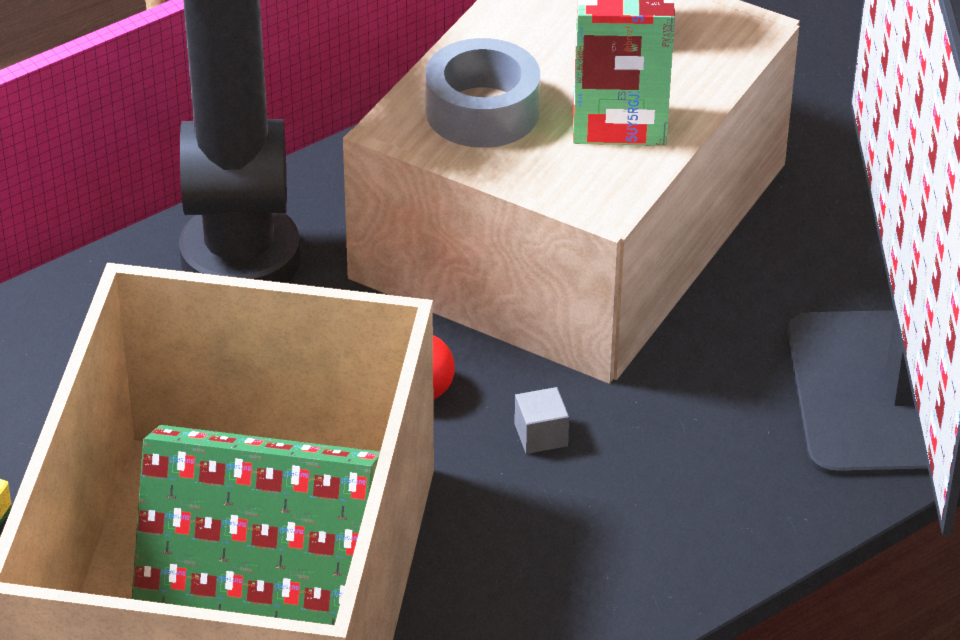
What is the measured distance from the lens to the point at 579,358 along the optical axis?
9.024ft

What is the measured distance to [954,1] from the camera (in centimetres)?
321.0

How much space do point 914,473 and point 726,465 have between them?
0.178 metres

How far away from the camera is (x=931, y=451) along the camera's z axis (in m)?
2.481

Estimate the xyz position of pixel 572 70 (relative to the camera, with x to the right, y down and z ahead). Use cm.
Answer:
(9.3, -25.0, 281.4)

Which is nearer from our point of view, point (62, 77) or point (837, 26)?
point (62, 77)

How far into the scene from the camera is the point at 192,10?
102.86 inches

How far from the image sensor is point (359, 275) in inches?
112.11

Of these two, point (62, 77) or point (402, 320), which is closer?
point (402, 320)

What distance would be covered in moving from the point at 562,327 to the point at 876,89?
382 millimetres

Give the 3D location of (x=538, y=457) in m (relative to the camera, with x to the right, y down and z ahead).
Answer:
(0.056, 0.131, 2.677)

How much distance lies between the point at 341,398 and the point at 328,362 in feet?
0.151

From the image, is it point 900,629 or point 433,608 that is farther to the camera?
point 900,629

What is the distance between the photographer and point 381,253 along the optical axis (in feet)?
9.216

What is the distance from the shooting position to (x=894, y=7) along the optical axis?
261.4 centimetres

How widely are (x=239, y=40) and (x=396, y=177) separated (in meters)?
0.213

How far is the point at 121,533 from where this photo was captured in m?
2.598
